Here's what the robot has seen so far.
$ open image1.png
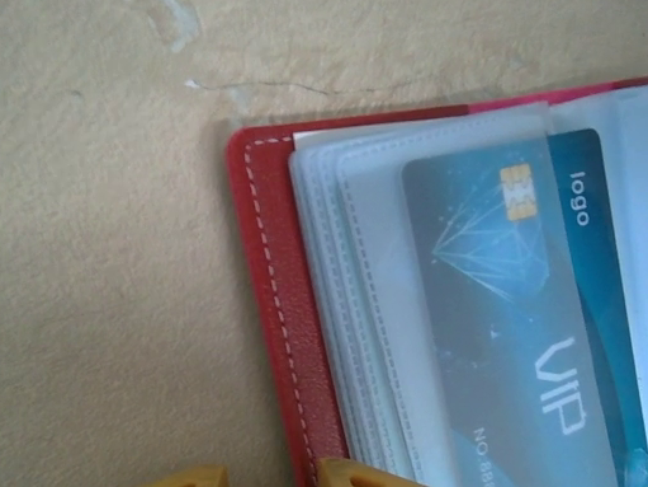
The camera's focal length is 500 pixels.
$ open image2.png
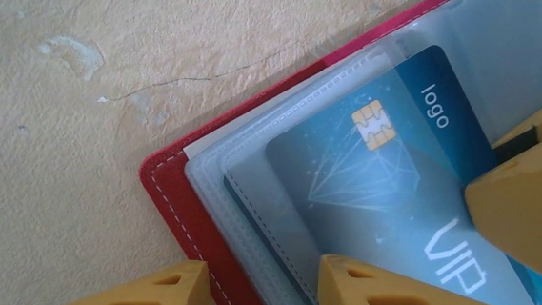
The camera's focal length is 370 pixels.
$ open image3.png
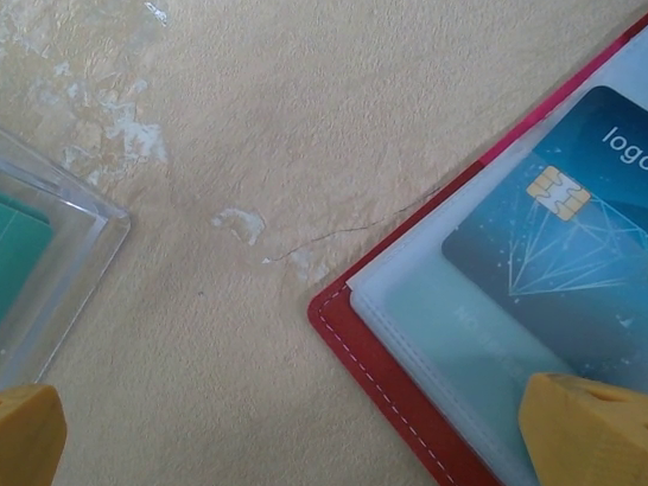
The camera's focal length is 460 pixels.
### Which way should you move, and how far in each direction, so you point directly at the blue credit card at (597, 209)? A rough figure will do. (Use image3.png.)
Right 7 cm, up 3 cm

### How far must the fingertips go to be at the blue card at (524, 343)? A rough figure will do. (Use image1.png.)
6 cm

